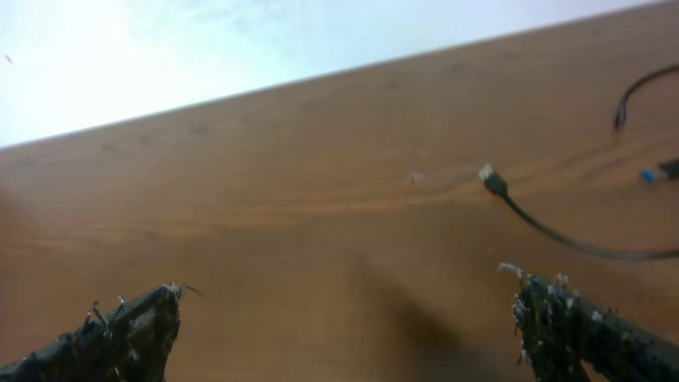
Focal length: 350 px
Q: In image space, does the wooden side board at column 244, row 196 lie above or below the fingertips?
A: Above
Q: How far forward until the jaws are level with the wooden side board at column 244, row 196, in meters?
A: 0.296 m
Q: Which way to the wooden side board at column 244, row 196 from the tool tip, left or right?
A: Left
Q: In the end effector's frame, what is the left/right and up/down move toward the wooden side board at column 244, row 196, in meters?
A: Left: 0.111 m and down: 0.107 m
